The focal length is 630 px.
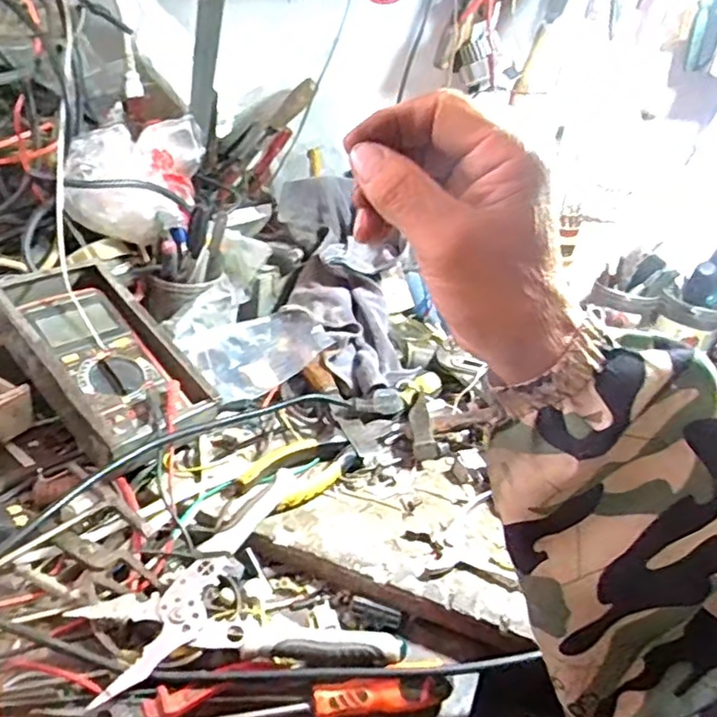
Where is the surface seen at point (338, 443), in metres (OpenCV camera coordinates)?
(-0.018, 0.075, 0.562)

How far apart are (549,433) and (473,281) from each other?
0.080 m

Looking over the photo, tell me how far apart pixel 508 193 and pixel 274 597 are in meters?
0.345

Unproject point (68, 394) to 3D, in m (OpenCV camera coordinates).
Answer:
(-0.227, 0.028, 0.496)

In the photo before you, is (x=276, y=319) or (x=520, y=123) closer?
(x=276, y=319)

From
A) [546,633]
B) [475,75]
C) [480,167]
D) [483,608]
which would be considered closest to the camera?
[480,167]

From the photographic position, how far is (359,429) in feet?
1.889

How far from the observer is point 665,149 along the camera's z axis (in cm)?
83.7

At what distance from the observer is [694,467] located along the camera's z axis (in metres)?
0.281

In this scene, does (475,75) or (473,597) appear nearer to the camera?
(473,597)

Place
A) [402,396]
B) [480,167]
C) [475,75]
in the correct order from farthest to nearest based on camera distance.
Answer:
1. [475,75]
2. [402,396]
3. [480,167]

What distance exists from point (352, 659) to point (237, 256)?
0.451 metres

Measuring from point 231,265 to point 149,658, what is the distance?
0.435 m

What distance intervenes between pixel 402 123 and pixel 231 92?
74.0 centimetres

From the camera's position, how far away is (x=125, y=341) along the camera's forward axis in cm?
56.4

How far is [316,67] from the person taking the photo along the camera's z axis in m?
0.876

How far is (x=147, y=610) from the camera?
39.9 cm

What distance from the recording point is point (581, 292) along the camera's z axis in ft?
2.850

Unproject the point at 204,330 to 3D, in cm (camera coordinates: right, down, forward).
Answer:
(-16.3, -3.0, 66.9)

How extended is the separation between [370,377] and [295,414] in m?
0.081

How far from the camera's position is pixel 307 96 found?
89.0 cm

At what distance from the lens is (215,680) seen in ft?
1.247

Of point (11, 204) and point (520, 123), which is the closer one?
point (11, 204)
